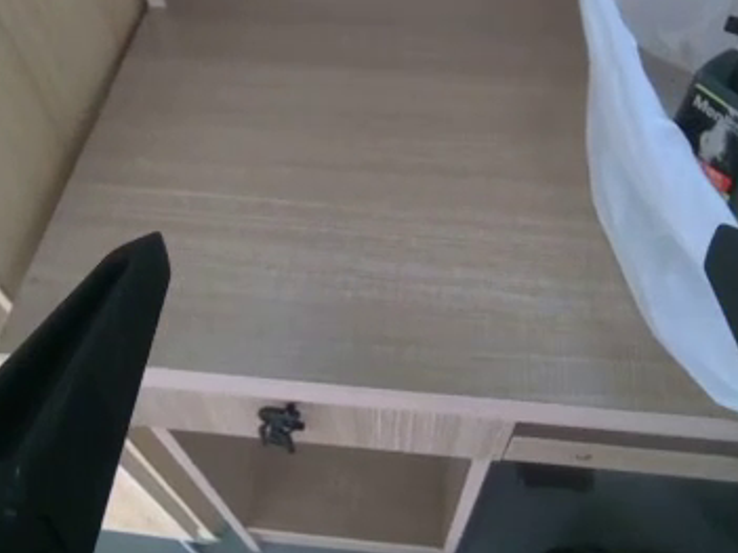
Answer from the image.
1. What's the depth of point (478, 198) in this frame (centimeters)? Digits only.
48.1
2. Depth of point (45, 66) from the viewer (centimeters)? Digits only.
47.6
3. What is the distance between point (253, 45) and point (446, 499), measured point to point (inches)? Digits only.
24.3
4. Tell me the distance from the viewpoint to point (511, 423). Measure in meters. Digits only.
0.473
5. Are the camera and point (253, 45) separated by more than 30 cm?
yes
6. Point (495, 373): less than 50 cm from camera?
yes
